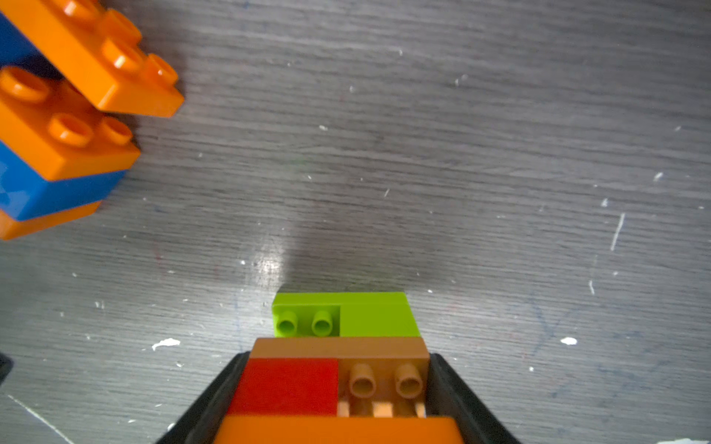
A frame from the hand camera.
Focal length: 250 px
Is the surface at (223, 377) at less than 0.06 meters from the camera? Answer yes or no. no
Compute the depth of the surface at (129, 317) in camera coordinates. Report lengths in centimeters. 12.9 centimeters
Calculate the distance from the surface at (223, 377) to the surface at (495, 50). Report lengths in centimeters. 13.6 centimeters
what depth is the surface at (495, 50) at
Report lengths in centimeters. 8.8 centimeters
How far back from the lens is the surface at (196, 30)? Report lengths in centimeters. 8.9 centimeters
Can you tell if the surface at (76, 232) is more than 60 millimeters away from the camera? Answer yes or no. yes
